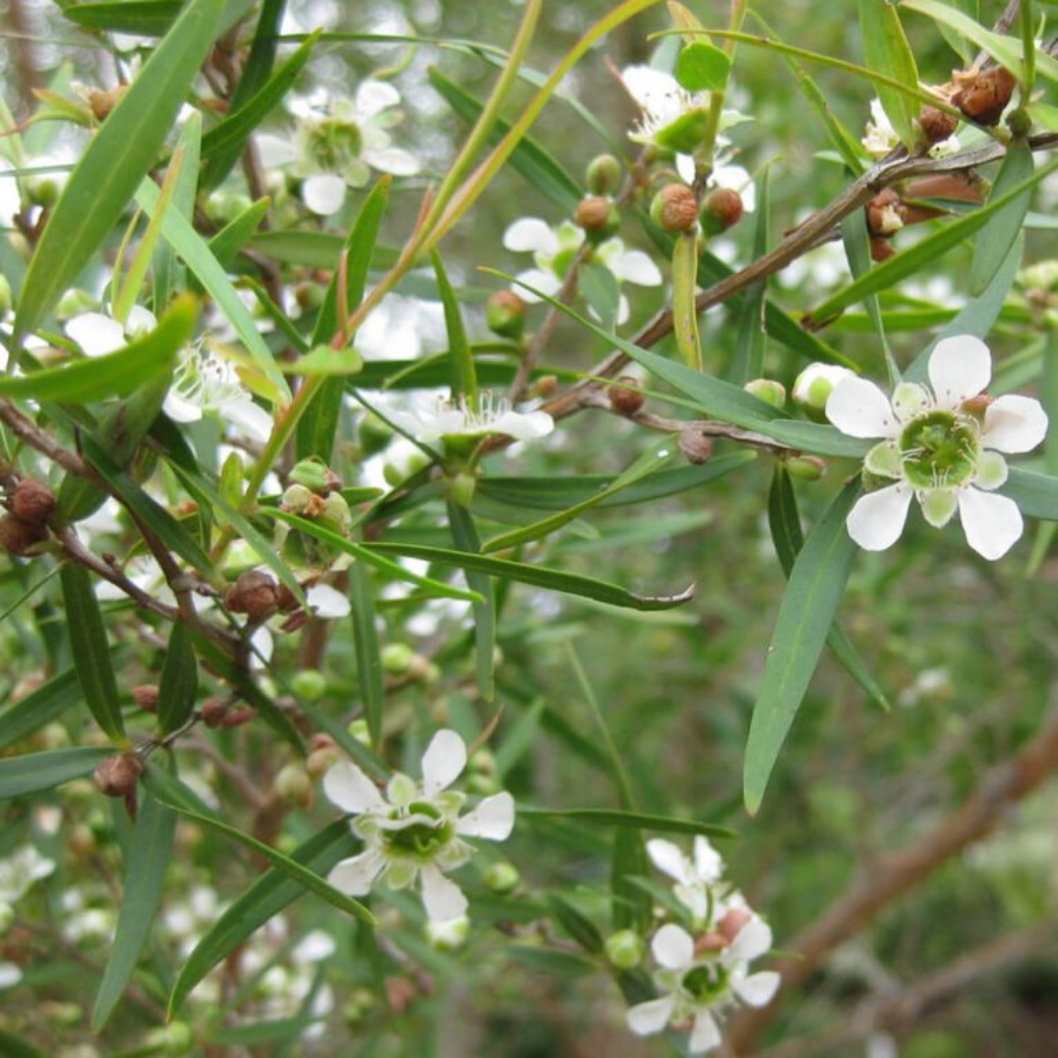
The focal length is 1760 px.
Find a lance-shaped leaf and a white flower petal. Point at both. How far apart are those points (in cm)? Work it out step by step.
Lance-shaped leaf: pixel (798, 639), depth ≈ 12.9 cm
White flower petal: pixel (989, 522), depth ≈ 13.4 cm
Offset in the image plane ≈ 1.8 cm
Depth offset = 13.4 − 12.9 = 0.5 cm
Straight-line distance = √(offset in the image plane² + depth offset²) = √(1.8² + 0.5²) = 1.9 cm
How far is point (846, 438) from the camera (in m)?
0.13
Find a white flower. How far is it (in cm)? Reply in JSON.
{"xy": [940, 448], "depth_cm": 13.6}
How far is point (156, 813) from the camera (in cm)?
14.4
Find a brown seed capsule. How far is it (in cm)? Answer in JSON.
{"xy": [984, 92], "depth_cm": 12.9}
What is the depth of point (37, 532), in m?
0.13
